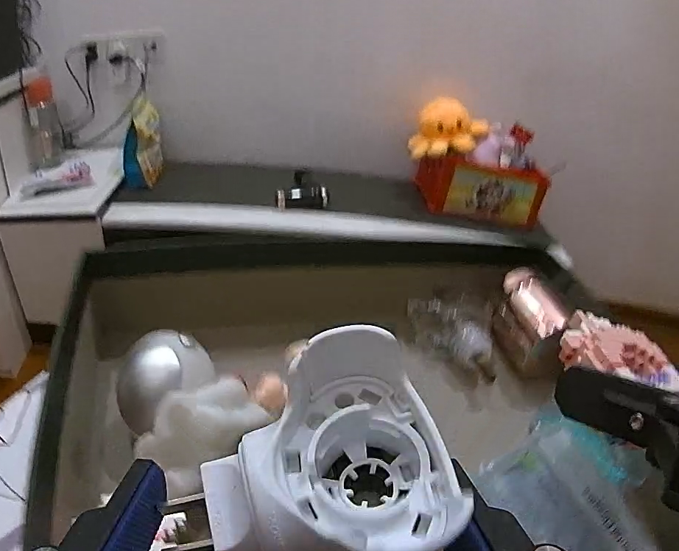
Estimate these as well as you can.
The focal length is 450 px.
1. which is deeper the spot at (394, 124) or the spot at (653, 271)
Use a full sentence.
Comparing the spot at (394, 124) with the spot at (653, 271), the object at greater depth is the spot at (653, 271).
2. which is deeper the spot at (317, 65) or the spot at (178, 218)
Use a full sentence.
Comparing the spot at (317, 65) with the spot at (178, 218), the object at greater depth is the spot at (317, 65).
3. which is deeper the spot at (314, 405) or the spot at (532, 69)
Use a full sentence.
Comparing the spot at (314, 405) with the spot at (532, 69), the object at greater depth is the spot at (532, 69).
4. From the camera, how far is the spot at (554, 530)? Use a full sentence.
Looking through the camera, the spot at (554, 530) is about 14.1 cm away.
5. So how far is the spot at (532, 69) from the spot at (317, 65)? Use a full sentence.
The Euclidean distance from the spot at (532, 69) to the spot at (317, 65) measures 62.0 cm.
